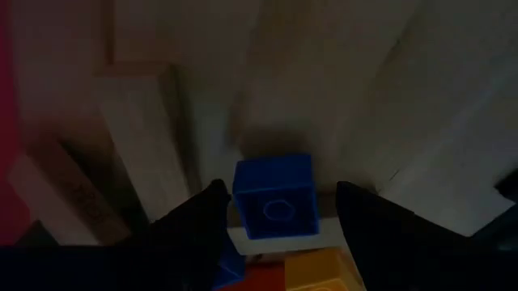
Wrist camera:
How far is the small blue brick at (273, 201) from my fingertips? roughly 0.006 metres
